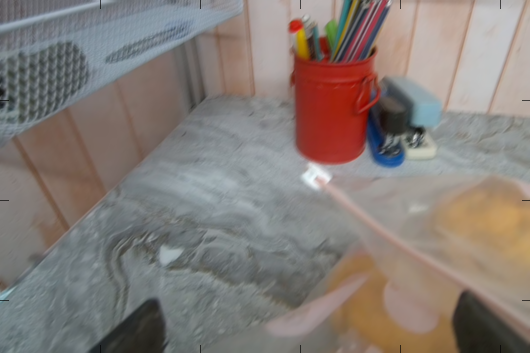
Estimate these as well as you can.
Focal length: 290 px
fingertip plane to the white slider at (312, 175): 21.2 cm
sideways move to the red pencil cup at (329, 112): right 2.2 cm
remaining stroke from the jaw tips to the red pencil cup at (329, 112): 22.8 cm
